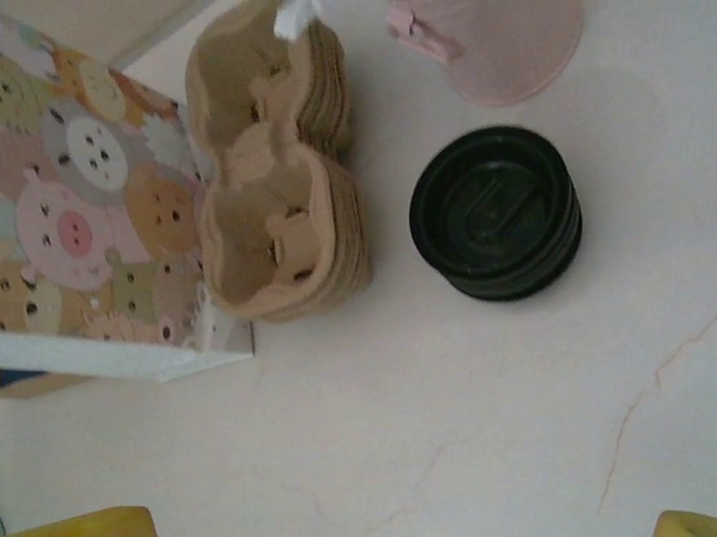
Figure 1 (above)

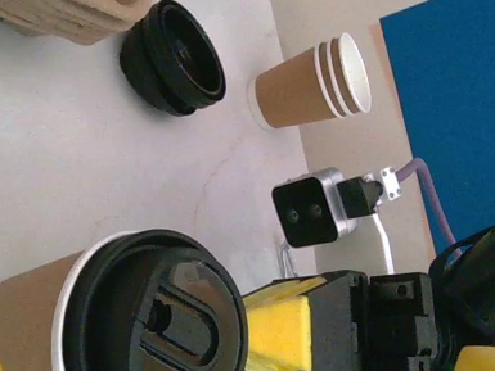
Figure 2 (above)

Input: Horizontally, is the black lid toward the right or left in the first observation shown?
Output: Right.
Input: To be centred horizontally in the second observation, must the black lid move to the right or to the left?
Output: Right.
